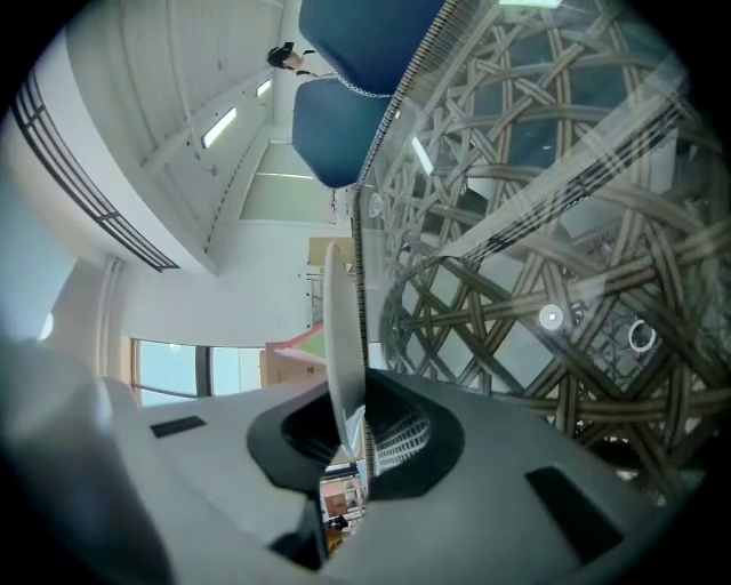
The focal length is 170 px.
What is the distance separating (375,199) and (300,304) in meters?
2.893

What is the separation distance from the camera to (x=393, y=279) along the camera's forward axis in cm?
16.2

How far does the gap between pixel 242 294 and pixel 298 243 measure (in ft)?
4.492

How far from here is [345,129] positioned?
1.473 feet

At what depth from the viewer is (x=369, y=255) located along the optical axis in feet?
0.712

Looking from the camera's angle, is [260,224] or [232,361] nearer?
[232,361]

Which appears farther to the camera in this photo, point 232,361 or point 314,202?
point 314,202

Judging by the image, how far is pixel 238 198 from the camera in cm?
293.1

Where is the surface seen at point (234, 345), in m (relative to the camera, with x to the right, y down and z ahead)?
(-2.149, 0.948, 2.357)

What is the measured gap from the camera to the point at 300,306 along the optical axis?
2.830 m

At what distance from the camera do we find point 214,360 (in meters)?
2.305

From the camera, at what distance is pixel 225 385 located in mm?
2260

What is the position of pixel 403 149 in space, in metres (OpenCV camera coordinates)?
(0.036, -0.130, 0.132)

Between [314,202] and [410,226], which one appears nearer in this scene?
[410,226]

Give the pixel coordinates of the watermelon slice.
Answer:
[299, 339]

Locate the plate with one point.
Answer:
[339, 333]

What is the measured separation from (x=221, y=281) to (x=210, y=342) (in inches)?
41.43

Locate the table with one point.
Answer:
[548,230]

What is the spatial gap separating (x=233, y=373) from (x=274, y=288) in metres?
1.690

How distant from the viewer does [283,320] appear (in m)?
2.695
